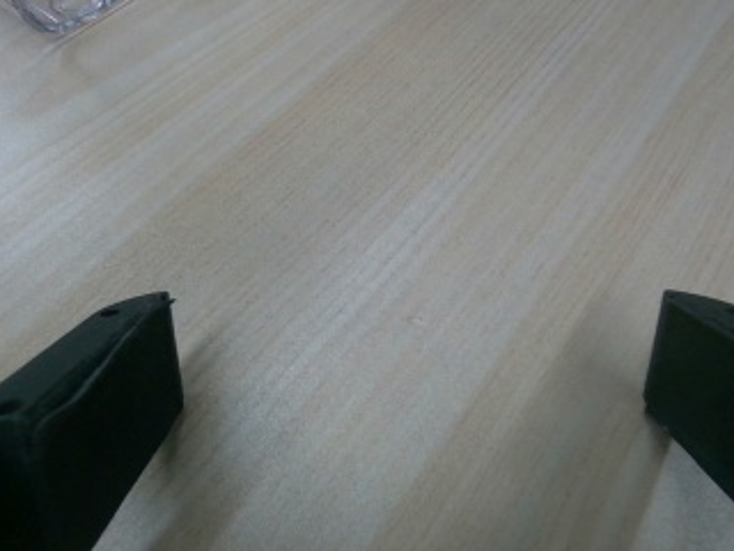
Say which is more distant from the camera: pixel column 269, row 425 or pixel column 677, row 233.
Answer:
It's pixel column 677, row 233.
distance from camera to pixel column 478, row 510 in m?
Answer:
0.10m from the camera.
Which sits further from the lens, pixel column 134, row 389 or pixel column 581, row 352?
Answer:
Pixel column 581, row 352 is farther.
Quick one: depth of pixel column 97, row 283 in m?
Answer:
About 0.12m.
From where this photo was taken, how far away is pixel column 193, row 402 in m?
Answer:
The depth is 0.10m.
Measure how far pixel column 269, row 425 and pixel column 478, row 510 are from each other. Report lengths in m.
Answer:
Approximately 0.04m.
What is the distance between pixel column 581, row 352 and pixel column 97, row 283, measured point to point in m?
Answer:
That's roughly 0.11m.
